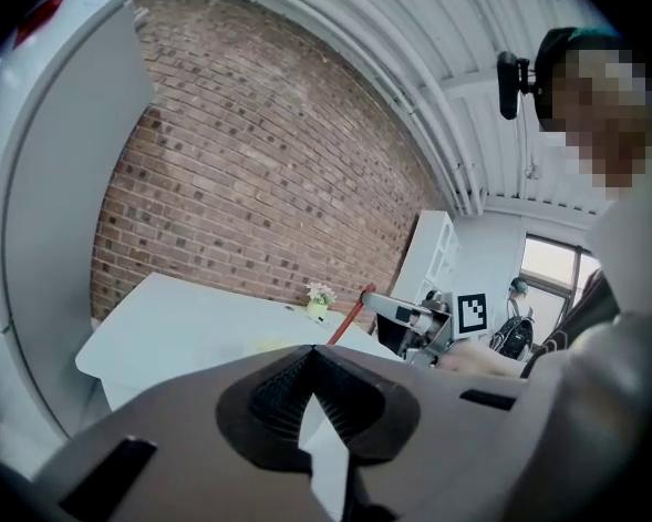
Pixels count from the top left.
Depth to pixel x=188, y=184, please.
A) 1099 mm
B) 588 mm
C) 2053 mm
B) 588 mm
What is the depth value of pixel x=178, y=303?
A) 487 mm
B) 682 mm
A) 487 mm
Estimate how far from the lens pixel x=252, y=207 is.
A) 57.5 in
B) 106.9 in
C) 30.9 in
C) 30.9 in
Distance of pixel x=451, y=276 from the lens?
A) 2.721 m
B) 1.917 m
B) 1.917 m
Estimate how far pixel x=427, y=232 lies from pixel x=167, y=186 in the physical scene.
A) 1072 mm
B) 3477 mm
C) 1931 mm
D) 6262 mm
C) 1931 mm
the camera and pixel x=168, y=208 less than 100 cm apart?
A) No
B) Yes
B) Yes
